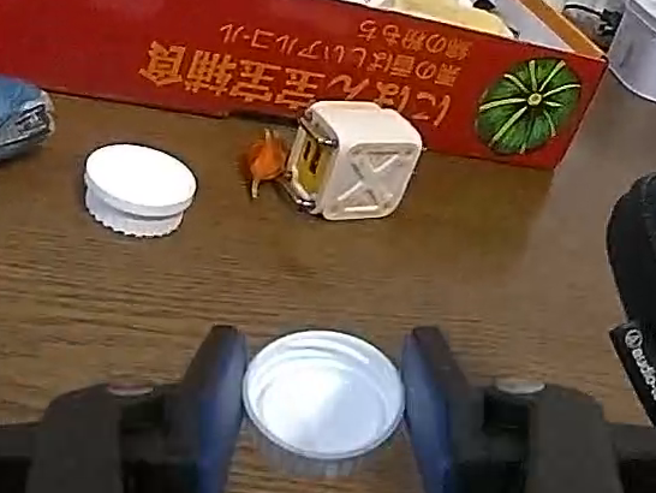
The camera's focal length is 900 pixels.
If I drag the cream cube-shaped charger straight toward the wider white lid, which way does it move in the image, right or left?
A) left B) right
Answer: A
If you edit the photo so the cream cube-shaped charger and the wider white lid trade places, would the wider white lid then be on the right or left of the cream cube-shaped charger?
A) left B) right
Answer: B
